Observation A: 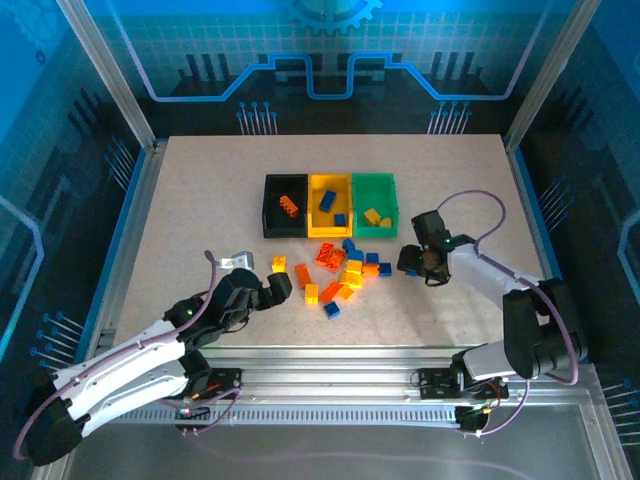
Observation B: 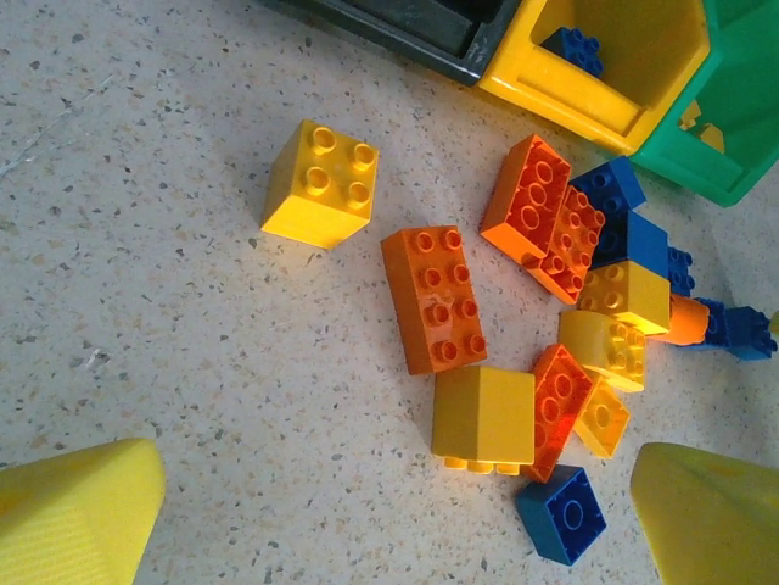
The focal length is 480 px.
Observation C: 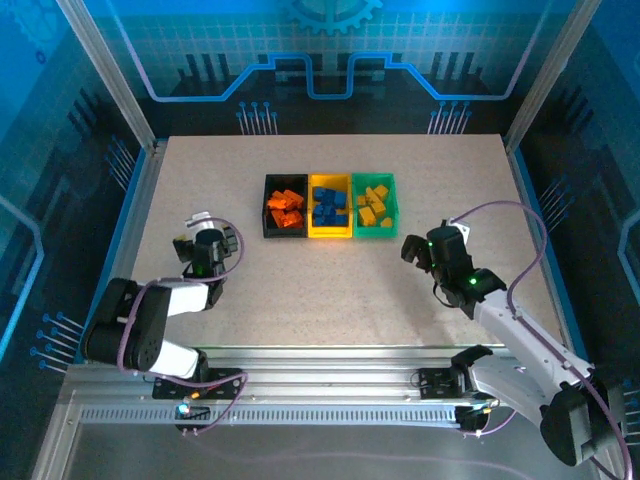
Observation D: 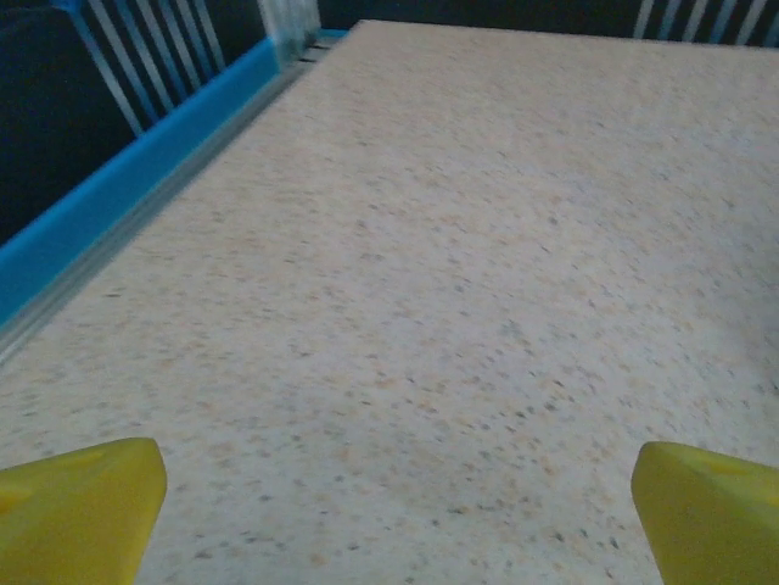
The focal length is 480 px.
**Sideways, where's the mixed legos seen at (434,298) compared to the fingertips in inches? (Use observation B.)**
Right by 0.6 in.

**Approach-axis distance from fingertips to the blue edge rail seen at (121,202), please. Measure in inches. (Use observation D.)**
11.1 in.

